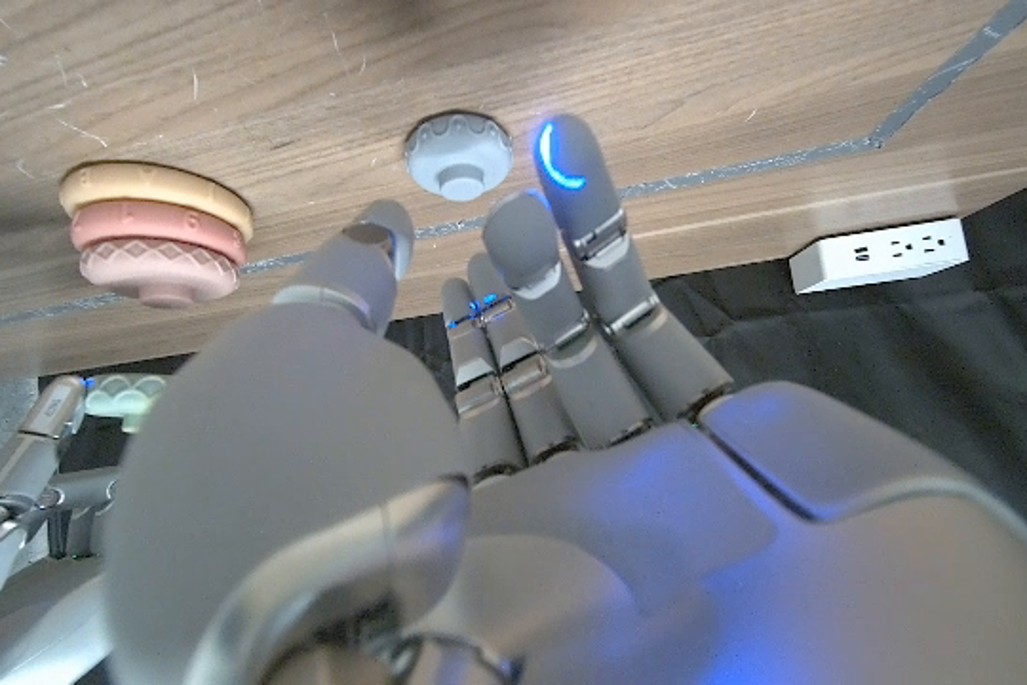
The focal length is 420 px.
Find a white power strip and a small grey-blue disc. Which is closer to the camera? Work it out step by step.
White power strip: at (875, 255), depth ≈ 45.5 cm
Small grey-blue disc: at (457, 155), depth ≈ 22.2 cm
Compare the depths: 22.2 < 45.5
Answer: small grey-blue disc
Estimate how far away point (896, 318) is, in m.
0.51
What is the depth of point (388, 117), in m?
0.21
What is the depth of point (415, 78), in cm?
19.2
